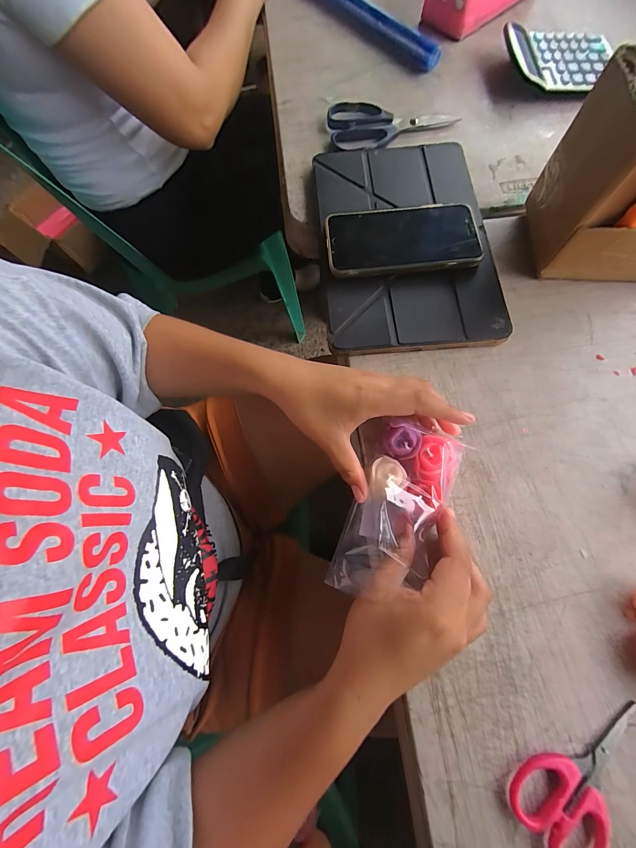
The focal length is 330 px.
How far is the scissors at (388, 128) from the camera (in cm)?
42.1
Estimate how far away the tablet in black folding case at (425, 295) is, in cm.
35.7
